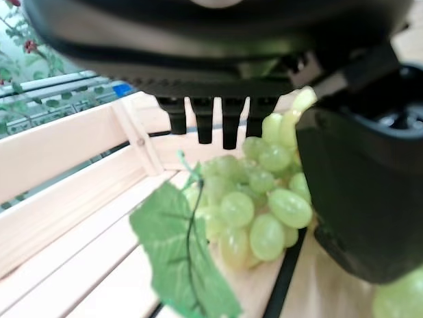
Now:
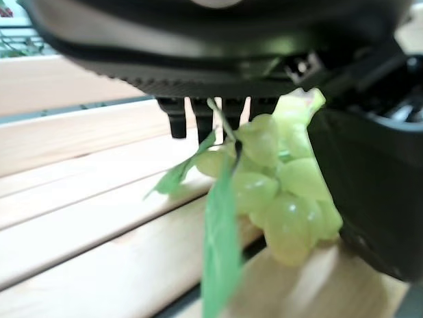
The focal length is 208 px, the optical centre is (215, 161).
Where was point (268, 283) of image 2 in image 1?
out of view
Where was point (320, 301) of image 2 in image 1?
out of view
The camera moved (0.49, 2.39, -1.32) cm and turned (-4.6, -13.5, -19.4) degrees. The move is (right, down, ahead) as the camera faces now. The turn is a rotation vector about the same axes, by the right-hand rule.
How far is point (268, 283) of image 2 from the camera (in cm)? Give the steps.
In image 1: out of view, so can't triangulate
Depth ≈ 9.5 cm
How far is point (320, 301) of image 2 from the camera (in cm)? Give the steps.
In image 1: out of view, so can't triangulate
Depth ≈ 8.7 cm
